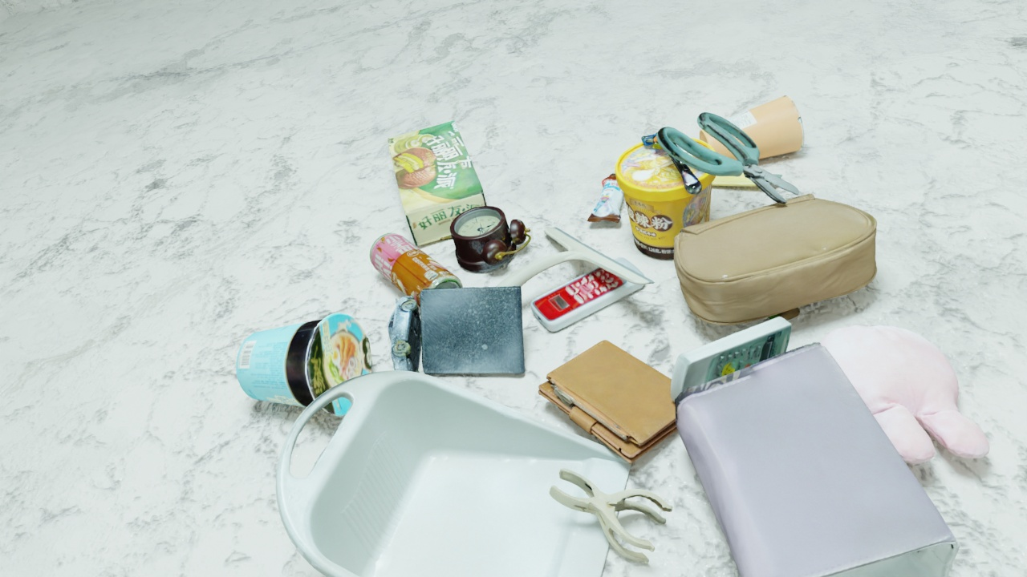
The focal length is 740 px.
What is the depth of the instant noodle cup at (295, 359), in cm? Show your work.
Opposite edges: (236, 378), (369, 346)
Actual size ~ 15.2 cm
Size in pixels = sqrt((369 - 236)**2 + (378 - 346)**2) = 137 px
Depth = focal length * actual size / size in pixels = 740 * 15.2 / 137 = 82.1 cm
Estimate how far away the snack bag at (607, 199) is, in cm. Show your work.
Opposite edges: (614, 173), (596, 222)
Actual size ~ 7.0 cm
Size in pixels = sqrt((614 - 596)**2 + (222 - 173)**2) = 52 px
Depth = focal length * actual size / size in pixels = 740 * 7.0 / 52 = 99.6 cm
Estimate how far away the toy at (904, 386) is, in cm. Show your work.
Opposite edges: (875, 325), (968, 458)
Actual size ~ 14.5 cm
Size in pixels = sqrt((968 - 875)**2 + (458 - 325)**2) = 162 px
Depth = focal length * actual size / size in pixels = 740 * 14.5 / 162 = 66.2 cm
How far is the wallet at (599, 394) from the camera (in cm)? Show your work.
Opposite edges: (567, 361), (669, 434)
Actual size ~ 12.4 cm
Size in pixels = sqrt((669 - 567)**2 + (434 - 361)**2) = 125 px
Depth = focal length * actual size / size in pixels = 740 * 12.4 / 125 = 73.4 cm
